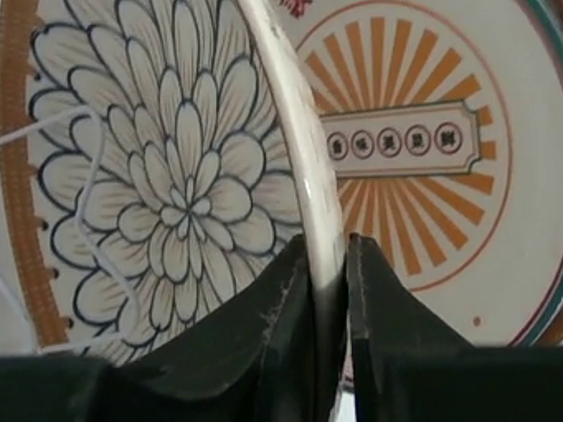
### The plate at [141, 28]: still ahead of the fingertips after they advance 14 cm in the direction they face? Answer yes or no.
no

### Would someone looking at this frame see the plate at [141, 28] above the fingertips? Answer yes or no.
yes

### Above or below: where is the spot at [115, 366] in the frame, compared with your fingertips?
below

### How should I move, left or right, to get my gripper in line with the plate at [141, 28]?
left

